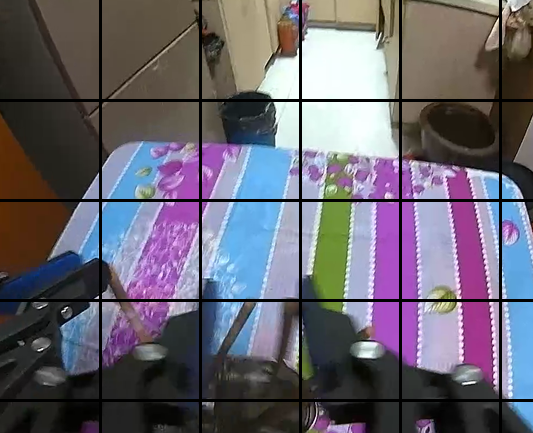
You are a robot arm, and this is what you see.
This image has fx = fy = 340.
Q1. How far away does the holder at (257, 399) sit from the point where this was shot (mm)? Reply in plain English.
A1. The holder at (257, 399) sits about 212 millimeters away.

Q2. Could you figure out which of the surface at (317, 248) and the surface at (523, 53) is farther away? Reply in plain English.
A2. Farther: the surface at (523, 53)

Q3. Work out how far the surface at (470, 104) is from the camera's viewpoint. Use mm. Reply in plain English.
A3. Approximately 1354 millimeters.

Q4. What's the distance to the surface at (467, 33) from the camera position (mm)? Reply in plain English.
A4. Maybe 1076 millimeters.

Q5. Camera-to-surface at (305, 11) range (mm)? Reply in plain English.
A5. It's about 2345 millimeters away.

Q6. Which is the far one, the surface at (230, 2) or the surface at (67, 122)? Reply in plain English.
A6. Probably the surface at (230, 2).

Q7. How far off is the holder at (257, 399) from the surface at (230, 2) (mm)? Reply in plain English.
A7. About 1679 millimeters.

